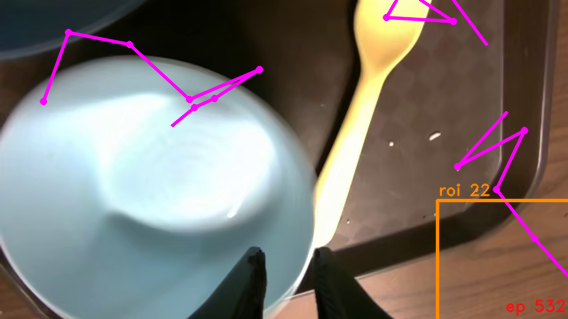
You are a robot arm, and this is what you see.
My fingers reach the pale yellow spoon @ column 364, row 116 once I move 3.9 cm right, 2.9 cm up and 6.7 cm forward.
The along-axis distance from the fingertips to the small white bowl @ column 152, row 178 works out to 5.7 cm.
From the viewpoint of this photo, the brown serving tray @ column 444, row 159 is 16.6 cm away.
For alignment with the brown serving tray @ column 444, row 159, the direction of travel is right.
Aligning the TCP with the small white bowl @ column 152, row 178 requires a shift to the left.
